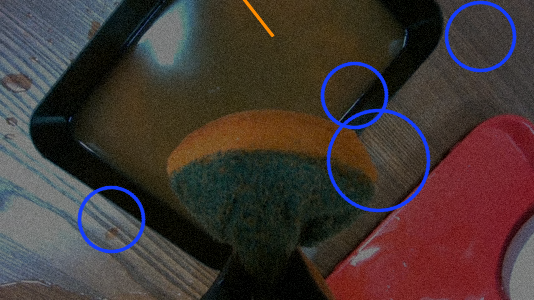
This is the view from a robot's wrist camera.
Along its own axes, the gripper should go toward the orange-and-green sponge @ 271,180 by 0.2 cm right and 3.6 cm up.
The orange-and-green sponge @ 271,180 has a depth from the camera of 6.8 cm.
